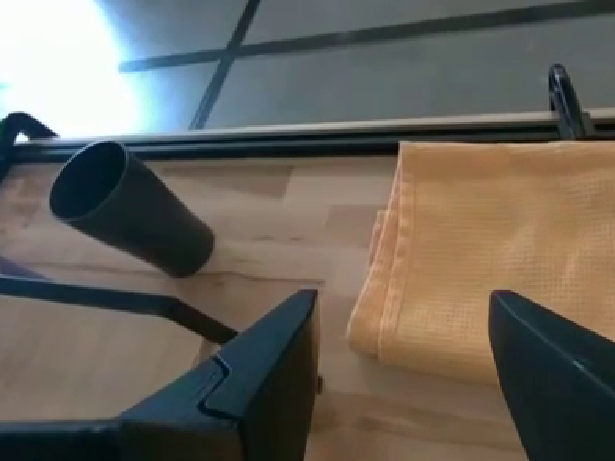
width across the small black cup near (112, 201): 2.7 inches
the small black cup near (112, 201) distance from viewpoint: 15.5 inches
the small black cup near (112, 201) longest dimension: 5.6 inches
